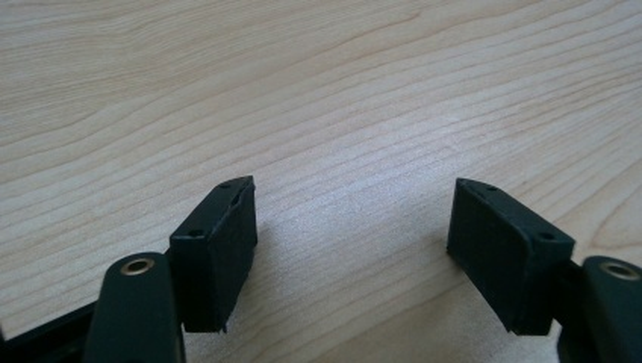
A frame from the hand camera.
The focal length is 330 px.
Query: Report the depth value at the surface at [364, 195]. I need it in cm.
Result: 11.5 cm
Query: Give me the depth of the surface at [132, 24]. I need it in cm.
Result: 16.4 cm
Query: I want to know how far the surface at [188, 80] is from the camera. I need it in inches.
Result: 5.7 in
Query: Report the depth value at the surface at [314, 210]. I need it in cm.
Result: 11.2 cm
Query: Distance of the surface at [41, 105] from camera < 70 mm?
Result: no
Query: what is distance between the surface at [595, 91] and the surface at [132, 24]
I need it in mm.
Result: 218 mm
